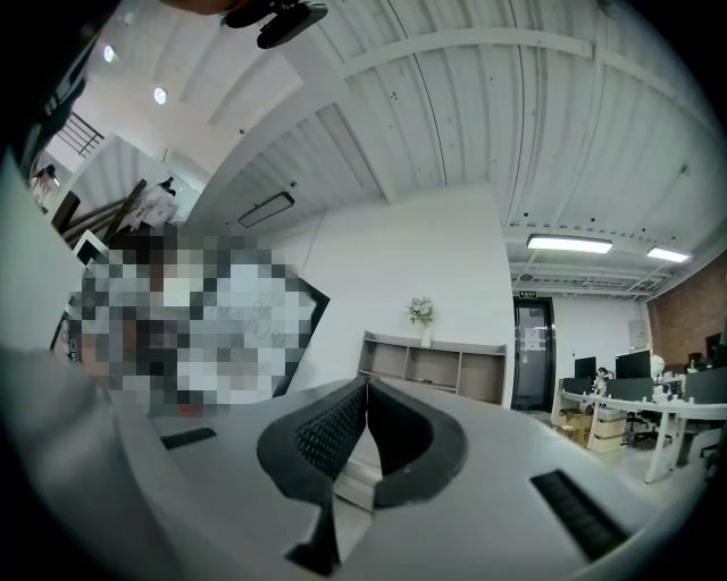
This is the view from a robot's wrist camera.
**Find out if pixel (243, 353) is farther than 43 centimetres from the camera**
nope

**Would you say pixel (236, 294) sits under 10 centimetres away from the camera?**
nope

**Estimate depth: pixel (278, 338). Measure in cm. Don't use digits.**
twenty centimetres

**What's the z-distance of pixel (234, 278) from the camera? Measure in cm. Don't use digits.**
seventeen centimetres

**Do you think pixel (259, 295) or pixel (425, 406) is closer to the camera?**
pixel (425, 406)

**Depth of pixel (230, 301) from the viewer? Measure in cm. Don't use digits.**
seventeen centimetres

